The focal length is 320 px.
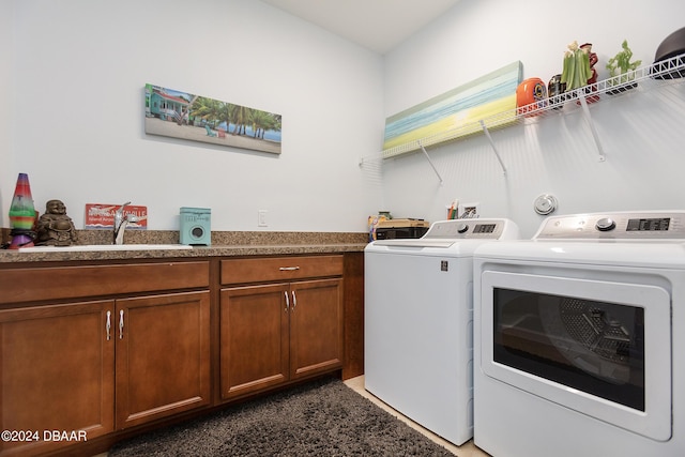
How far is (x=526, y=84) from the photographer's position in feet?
5.91

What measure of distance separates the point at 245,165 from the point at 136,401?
4.96 ft

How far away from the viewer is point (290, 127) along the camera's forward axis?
2.48m

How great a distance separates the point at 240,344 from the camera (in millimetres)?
1705

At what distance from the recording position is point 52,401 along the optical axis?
127 centimetres

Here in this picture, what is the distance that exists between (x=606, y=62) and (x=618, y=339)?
1.38 metres

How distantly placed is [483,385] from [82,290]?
177 cm

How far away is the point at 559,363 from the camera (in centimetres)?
118

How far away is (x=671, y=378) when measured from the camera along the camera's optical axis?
91 centimetres

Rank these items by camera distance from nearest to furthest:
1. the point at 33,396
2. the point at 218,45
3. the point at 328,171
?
the point at 33,396 < the point at 218,45 < the point at 328,171

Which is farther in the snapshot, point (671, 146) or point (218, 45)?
point (218, 45)

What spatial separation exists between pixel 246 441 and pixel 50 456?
0.78 m

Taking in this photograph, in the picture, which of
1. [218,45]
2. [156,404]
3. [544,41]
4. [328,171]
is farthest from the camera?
[328,171]

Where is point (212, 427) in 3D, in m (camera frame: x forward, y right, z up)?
(1.60, -0.66, -1.01)

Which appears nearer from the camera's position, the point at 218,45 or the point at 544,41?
the point at 544,41

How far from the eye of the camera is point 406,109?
2.73 meters

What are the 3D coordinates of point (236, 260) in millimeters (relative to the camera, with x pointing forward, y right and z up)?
(1708, -575, -173)

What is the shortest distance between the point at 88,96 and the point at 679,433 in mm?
2855

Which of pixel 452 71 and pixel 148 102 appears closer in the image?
pixel 148 102

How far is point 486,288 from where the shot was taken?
1.39m

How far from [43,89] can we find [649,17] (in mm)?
3014

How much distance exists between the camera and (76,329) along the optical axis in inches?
52.0

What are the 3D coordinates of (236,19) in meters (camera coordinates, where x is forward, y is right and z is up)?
(2.23, -0.75, 1.47)
